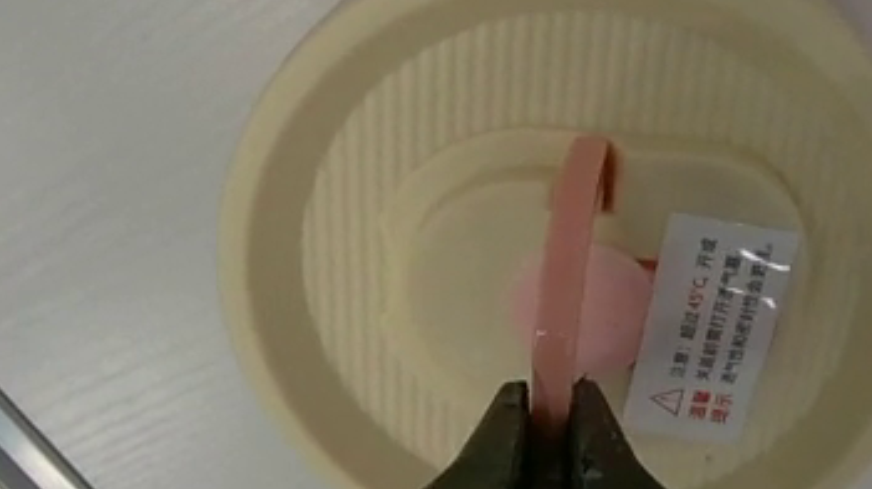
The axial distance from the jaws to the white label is 0.014 metres.
